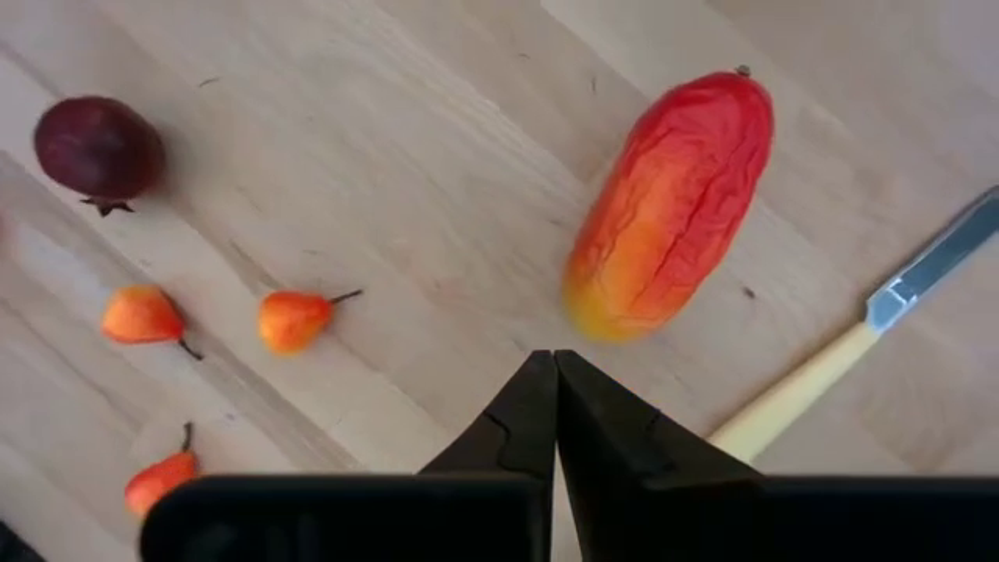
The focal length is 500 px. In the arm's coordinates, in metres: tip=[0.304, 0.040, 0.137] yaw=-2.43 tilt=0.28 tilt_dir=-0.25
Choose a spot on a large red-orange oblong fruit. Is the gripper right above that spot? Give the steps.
Large red-orange oblong fruit: at (671, 208)
Where the gripper would land: (569, 296)
Gap right in the picture ≈ 0.038 m
Gap up in the picture ≈ 0.036 m
Picture right, in the arm's axes = (cos(yaw), sin(yaw)) = (cos(-2.43), sin(-2.43)) = (-0.757, -0.653)
Picture up, in the arm's axes = (-sin(yaw), cos(yaw)) = (0.653, -0.757)
Move = gap right × picture right + gap up × picture up = 0.038 × (-0.757, -0.653) + 0.036 × (0.653, -0.757) = (-0.005, -0.052) m
Target = tip + move = (0.304, 0.040) + (-0.005, -0.052) = (0.299, -0.012) m
Distance to move = √((-0.005)² + (-0.052)²) = 0.052 m
Lined up (within 0.02 m)? 0.052 ≥ 0.02, so no
